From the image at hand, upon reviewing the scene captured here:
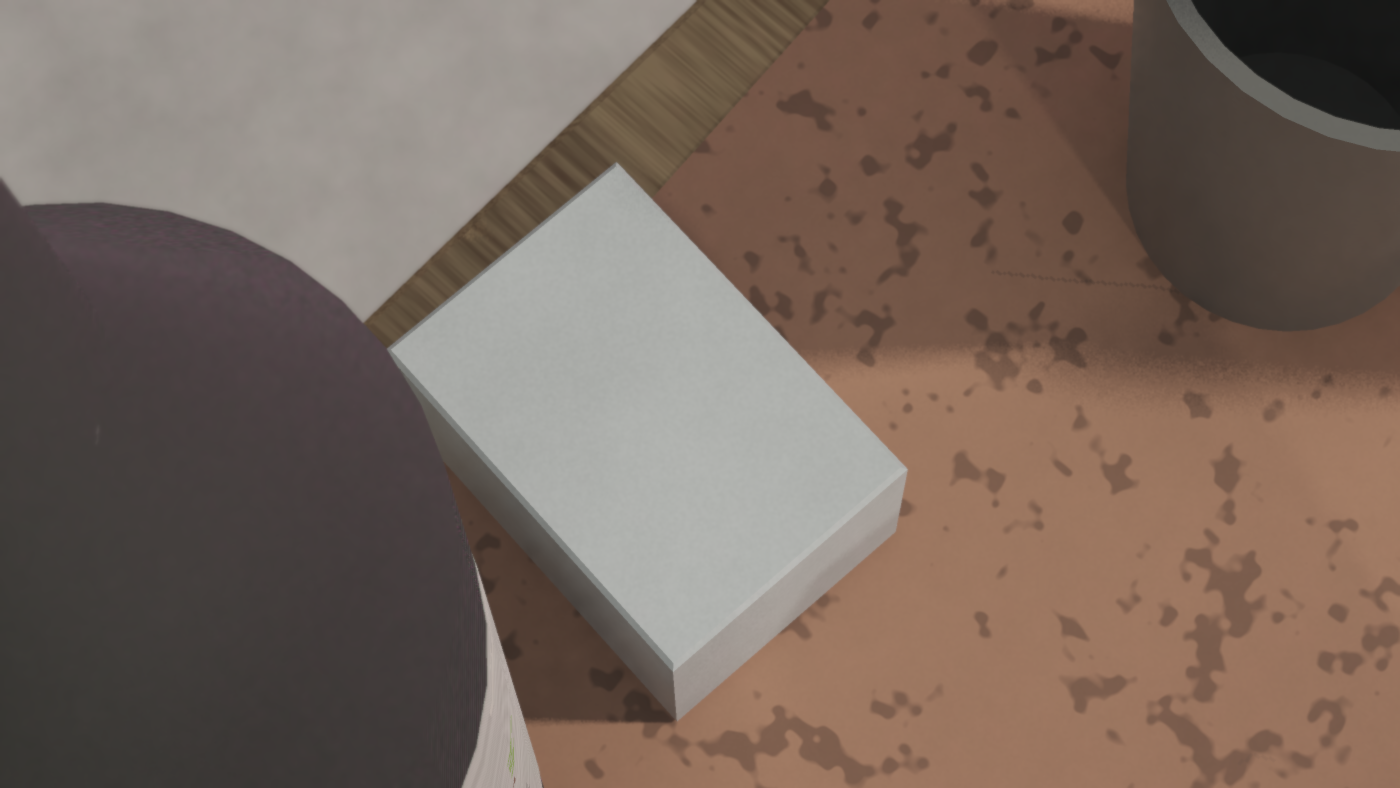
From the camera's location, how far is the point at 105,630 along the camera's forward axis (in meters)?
0.24

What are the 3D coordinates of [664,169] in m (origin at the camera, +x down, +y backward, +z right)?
(-0.037, -0.495, -0.006)

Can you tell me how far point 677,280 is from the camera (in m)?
0.45

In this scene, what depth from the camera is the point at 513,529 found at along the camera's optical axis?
0.47 m

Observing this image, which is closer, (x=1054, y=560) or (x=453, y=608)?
(x=453, y=608)

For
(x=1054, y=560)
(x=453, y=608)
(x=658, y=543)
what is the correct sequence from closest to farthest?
(x=453, y=608), (x=658, y=543), (x=1054, y=560)

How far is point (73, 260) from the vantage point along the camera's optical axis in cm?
24.0

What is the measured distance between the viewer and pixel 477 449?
1.451 feet

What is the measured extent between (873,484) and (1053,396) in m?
0.05

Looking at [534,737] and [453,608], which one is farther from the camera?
[534,737]

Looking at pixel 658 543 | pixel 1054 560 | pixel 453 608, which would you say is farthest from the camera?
pixel 1054 560

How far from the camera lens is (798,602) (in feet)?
1.51

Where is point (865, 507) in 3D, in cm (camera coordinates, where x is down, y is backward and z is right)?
(1.7, -44.0, 2.4)

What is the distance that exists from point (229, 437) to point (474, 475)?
8.41 inches

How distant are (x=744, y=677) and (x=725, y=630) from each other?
33 mm

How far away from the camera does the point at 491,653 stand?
1.052 ft

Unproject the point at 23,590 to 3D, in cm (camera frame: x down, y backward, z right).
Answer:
(1.5, -23.0, -5.2)

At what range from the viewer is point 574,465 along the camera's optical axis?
44.1 centimetres

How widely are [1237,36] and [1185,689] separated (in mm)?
107

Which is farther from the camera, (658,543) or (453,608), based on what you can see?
(658,543)

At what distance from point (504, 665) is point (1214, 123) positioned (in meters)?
0.13

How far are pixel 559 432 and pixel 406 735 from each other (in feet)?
0.56

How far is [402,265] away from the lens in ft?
4.74
